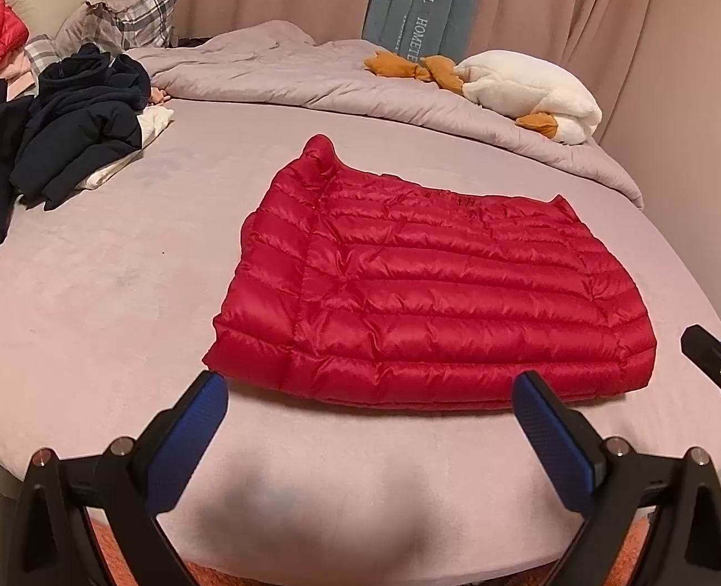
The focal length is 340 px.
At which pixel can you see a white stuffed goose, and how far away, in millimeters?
[527,91], 756 millimeters

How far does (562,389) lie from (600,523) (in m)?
0.24

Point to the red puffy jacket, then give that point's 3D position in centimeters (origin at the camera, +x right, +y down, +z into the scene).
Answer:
(427, 304), at (4.7, 0.8, 23.6)

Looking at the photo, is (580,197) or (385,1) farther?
(385,1)

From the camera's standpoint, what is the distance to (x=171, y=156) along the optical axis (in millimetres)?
487

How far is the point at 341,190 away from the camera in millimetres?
325

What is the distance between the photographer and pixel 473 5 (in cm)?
99.3

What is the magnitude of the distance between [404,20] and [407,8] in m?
0.06

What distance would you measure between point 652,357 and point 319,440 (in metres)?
0.34

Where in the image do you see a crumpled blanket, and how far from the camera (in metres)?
(290, 76), 0.721 metres

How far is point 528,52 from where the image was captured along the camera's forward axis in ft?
3.67

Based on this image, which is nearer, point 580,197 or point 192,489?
point 192,489

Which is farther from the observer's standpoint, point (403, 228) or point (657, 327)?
point (657, 327)

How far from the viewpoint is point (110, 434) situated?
0.19 metres

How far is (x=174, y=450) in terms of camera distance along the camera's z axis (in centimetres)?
7.4

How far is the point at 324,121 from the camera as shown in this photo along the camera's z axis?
2.240 ft

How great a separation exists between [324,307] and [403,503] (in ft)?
0.50

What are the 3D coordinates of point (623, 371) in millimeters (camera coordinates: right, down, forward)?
(255, 80, 252)

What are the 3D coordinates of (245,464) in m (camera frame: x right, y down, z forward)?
(-0.083, 0.122, 0.210)

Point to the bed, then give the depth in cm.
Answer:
(95, 304), 26.8 cm

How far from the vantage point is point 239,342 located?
0.20 m
